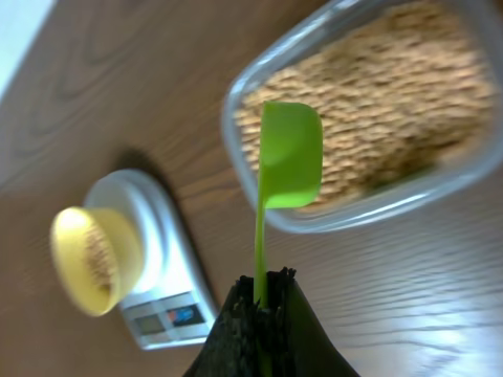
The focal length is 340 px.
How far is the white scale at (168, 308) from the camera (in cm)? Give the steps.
True size ≈ 21.6 cm
Opposite edges: (113, 173), (183, 345)
Size in the image = √((183 - 113)² + (345 - 173)²) = 186 px
Depth = focal length · true size / size in the image = 340 · 21.6 / 186 = 39.5 cm
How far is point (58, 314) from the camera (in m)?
0.613
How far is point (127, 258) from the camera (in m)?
0.343
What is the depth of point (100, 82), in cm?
42.9
